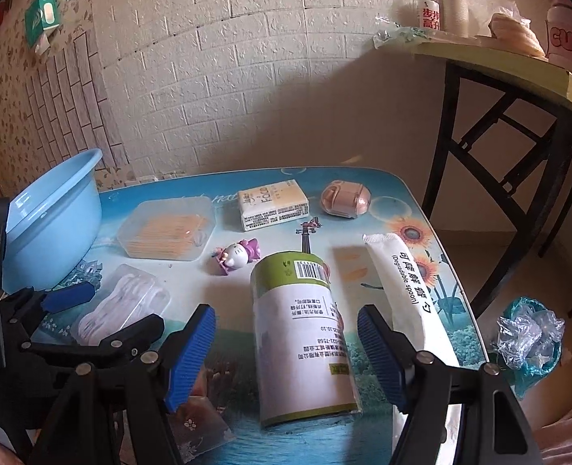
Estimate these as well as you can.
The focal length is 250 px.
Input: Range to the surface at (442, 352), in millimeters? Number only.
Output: 105
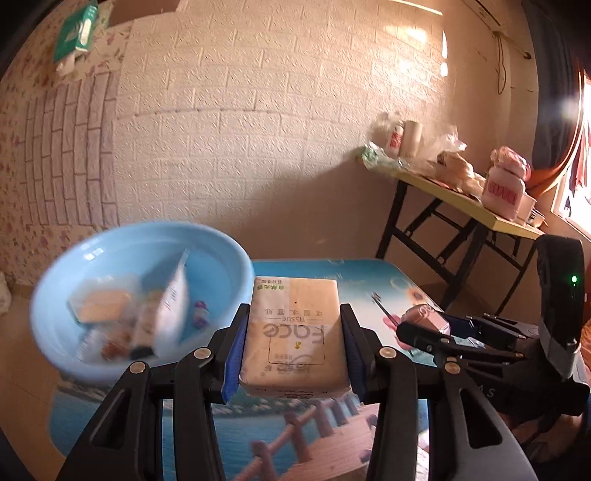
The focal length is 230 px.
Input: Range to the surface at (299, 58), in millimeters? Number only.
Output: 549
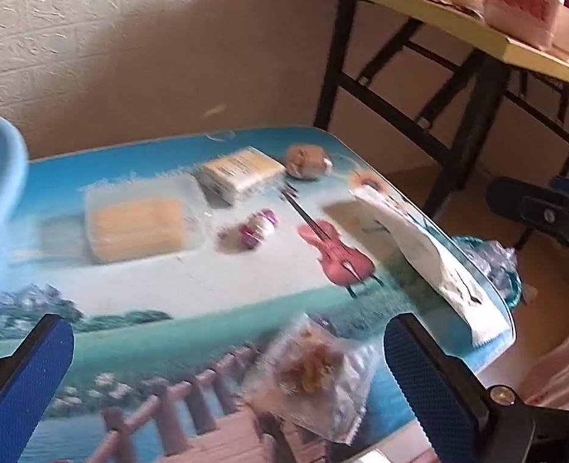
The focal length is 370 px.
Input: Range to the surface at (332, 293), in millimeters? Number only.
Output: 268
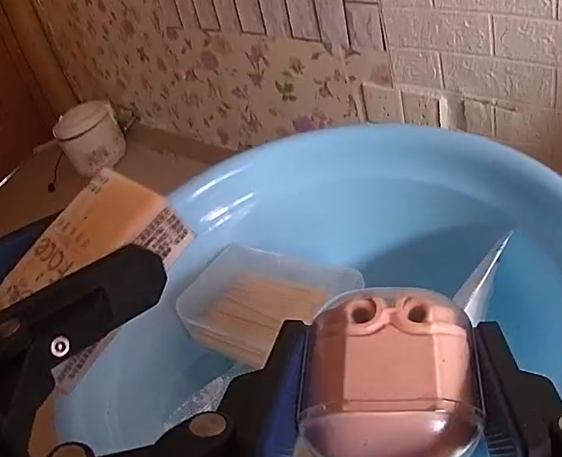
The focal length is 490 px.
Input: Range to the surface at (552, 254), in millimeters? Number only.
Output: 194
